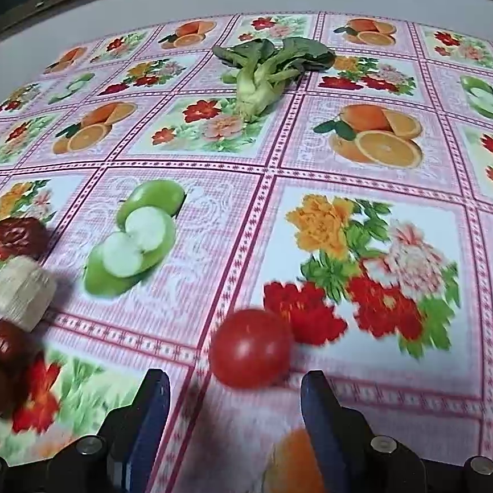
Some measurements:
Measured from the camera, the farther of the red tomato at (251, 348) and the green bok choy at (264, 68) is the green bok choy.
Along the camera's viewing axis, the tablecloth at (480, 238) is 16 centimetres out.
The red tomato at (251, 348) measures 3 centimetres across.
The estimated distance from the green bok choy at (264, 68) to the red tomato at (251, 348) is 24 centimetres.
